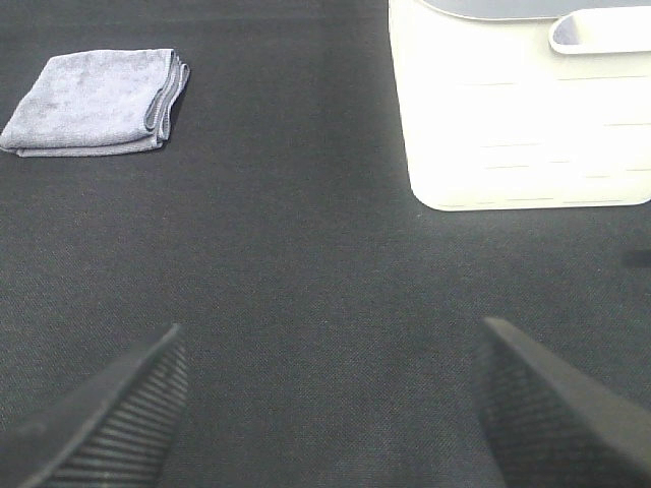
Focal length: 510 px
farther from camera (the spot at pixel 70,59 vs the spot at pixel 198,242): spot at pixel 70,59
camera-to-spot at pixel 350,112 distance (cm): 56.2
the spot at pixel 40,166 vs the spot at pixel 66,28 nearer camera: spot at pixel 40,166
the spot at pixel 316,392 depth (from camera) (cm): 36.5
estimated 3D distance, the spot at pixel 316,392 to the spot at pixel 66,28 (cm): 61.0
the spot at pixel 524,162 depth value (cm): 41.7
